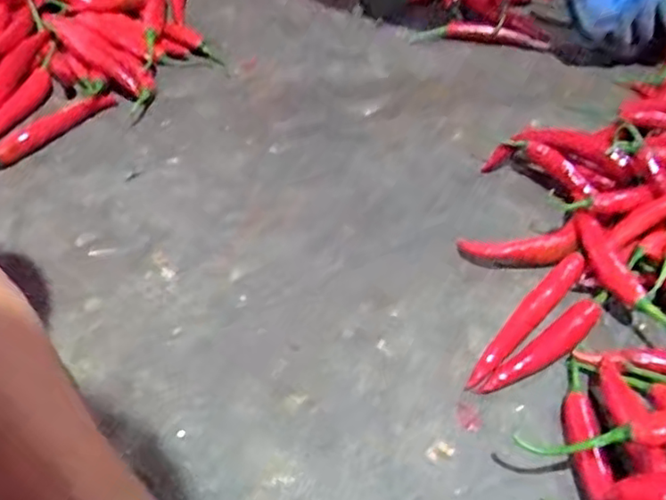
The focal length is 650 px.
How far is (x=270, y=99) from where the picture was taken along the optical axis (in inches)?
25.53

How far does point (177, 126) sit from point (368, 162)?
7.66 inches

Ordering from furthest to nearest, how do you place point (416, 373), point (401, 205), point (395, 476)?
point (401, 205) → point (416, 373) → point (395, 476)

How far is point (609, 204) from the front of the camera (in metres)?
0.480

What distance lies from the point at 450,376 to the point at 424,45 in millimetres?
411

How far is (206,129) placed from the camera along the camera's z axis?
61.9 cm

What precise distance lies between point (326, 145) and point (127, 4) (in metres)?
0.327

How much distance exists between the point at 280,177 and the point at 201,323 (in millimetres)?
160

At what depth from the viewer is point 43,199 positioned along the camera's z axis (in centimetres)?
55.3

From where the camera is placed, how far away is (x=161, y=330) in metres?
0.462

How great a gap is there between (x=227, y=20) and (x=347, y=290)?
0.504m

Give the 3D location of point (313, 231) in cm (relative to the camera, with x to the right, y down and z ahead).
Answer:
(-1.6, -1.5, 52.4)

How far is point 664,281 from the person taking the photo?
453 mm

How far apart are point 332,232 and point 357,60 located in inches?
10.54

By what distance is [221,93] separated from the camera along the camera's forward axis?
2.144ft

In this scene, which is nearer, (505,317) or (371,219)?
(505,317)

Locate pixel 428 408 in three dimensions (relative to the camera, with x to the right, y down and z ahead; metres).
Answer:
(0.062, 0.102, 0.417)

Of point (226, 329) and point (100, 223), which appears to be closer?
point (226, 329)

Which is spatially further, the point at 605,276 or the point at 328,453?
the point at 605,276

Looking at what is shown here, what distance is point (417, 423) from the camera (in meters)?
0.411

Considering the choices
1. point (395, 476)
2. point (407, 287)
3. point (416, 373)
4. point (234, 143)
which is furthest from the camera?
point (234, 143)

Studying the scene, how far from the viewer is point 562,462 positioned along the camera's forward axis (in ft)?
1.281

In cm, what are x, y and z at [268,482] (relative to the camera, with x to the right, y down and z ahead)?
(-3.9, 14.0, 39.3)
